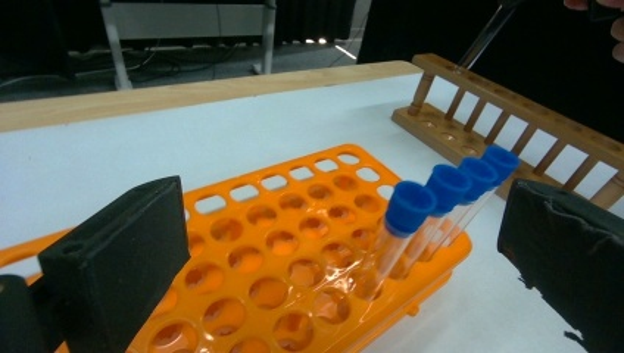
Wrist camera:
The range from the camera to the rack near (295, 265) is 172 mm.
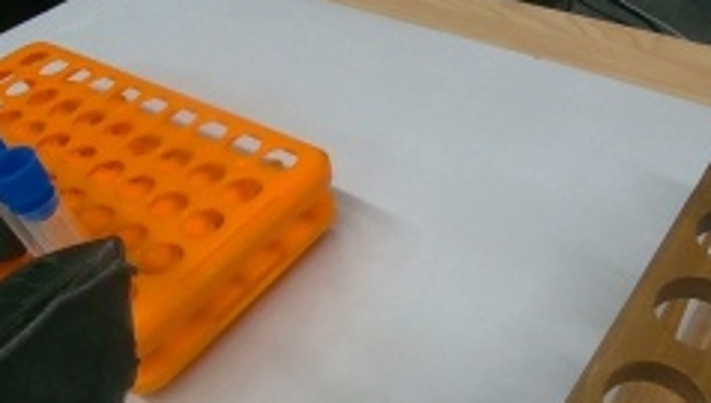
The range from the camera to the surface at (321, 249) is 311 mm.
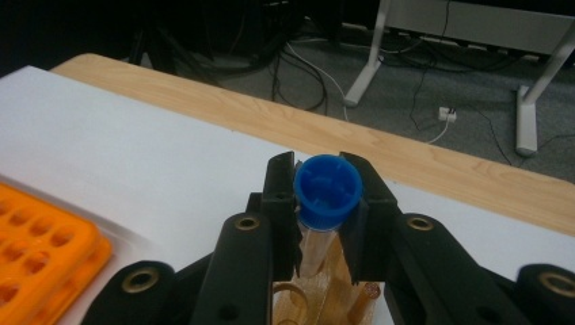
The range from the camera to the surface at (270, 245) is 63 mm.
